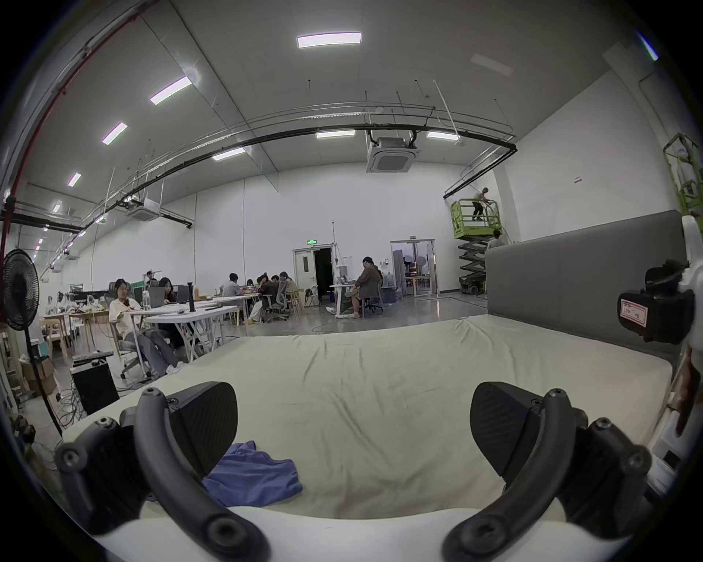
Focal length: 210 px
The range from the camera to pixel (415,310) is 192.4in.
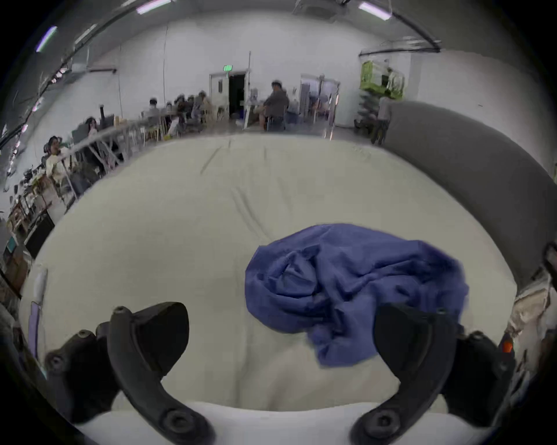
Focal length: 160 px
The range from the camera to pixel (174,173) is 20.2in.
